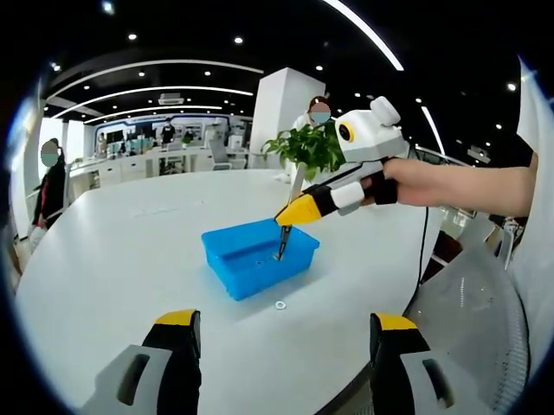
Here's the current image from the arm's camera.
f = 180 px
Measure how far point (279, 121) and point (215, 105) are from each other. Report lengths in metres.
The distance is about 2.768 m.
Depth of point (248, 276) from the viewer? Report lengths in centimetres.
Depth: 22.6 cm.
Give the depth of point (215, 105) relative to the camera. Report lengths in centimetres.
The camera is 401.6 cm from point (215, 105).
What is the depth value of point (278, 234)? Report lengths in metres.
0.391 m from the camera.
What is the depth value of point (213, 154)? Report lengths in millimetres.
The depth is 2078 mm.
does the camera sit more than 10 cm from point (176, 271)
Yes
